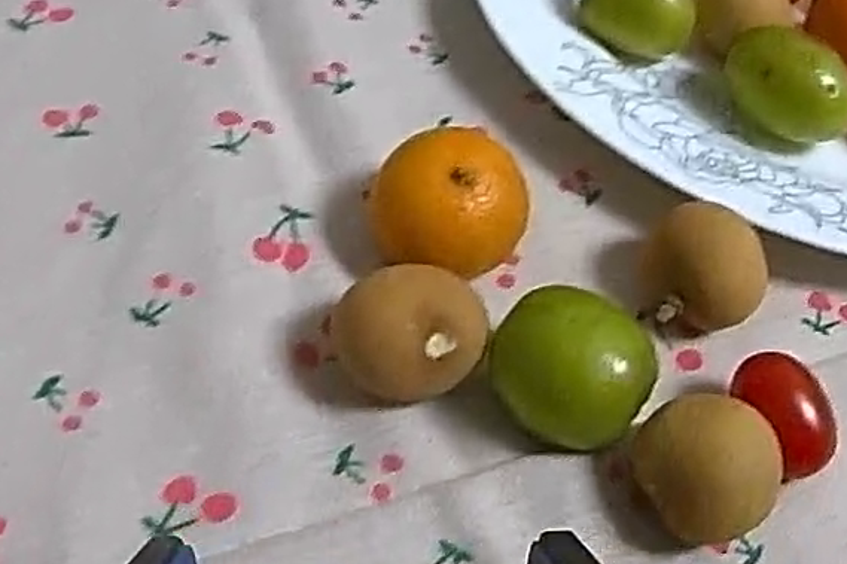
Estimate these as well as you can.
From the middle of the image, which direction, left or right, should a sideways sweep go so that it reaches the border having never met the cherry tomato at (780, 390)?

left

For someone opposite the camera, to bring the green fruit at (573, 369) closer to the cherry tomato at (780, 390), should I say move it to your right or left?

left

